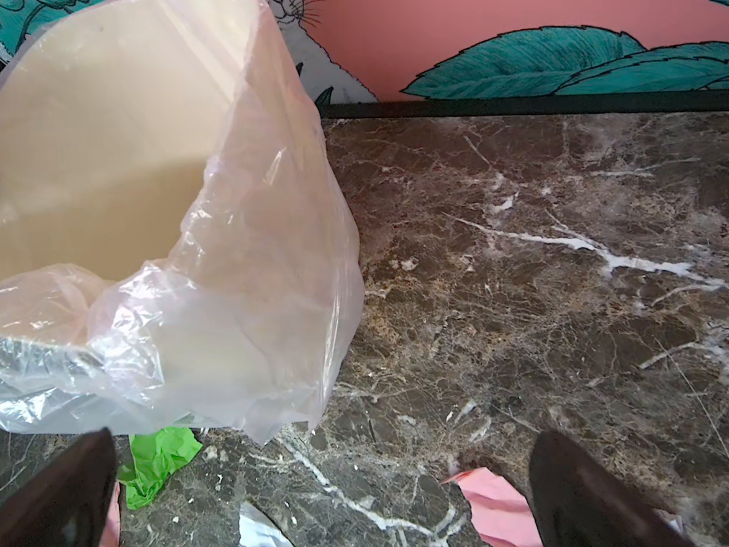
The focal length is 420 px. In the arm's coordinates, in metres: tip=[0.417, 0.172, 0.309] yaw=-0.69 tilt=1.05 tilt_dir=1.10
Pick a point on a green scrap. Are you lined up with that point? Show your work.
Green scrap: at (164, 452)
Spot straight below the gripper: (444, 478)
Error right in the image ≈ -0.253 m
Error up in the image ≈ 0.022 m
Image right, in the arm's axes = (cos(yaw), sin(yaw)) = (cos(-0.69), sin(-0.69)) = (0.771, -0.637)
Image up, in the arm's axes = (-sin(yaw), cos(yaw)) = (0.637, 0.771)
Move = error right × image right + error up × image up = -0.253 × (0.771, -0.637) + 0.022 × (0.637, 0.771) = (-0.181, 0.178) m
New position = tip + move = (0.417, 0.172) + (-0.181, 0.178) = (0.236, 0.350) m
Distance to move = √((-0.181)² + 0.178²) = 0.254 m
Lined up (within 0.02 m)? 0.254 ≥ 0.02, so no
